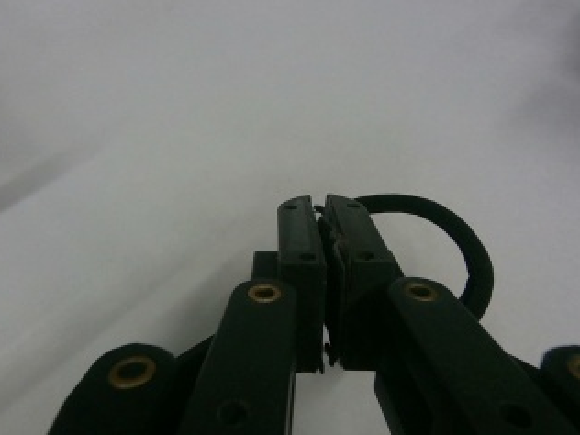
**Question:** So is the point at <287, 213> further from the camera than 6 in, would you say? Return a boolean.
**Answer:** false

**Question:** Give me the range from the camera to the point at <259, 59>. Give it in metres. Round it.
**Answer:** About 0.22 m.

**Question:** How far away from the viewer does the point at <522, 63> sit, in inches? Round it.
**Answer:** Looks like 9 in.

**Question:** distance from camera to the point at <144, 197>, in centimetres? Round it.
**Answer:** Close to 17 cm.

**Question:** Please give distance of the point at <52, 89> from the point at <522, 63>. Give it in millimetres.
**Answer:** ~261 mm

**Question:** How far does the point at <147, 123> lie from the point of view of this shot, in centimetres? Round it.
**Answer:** Somewhere near 19 cm.

